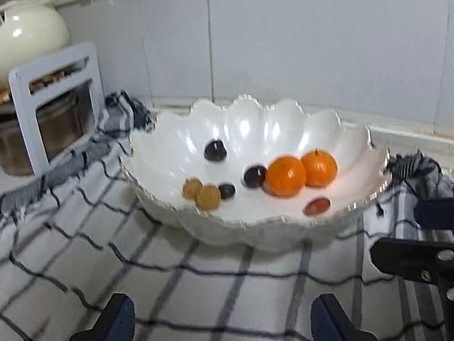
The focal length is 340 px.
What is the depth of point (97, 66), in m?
0.485
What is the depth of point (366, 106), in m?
0.445
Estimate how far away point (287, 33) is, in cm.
41.9
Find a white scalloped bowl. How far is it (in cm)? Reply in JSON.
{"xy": [169, 155], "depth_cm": 40.9}
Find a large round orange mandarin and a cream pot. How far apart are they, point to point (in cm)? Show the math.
Large round orange mandarin: at (286, 175), depth ≈ 35.5 cm
Cream pot: at (17, 31), depth ≈ 36.0 cm
Gap in the image plane ≈ 40.5 cm
Depth gap = 36.0 - 35.5 = 0.5 cm
Straight-line distance = √(gap in the image plane² + depth gap²) = √(40.5² + 0.5²) = 40.5 cm
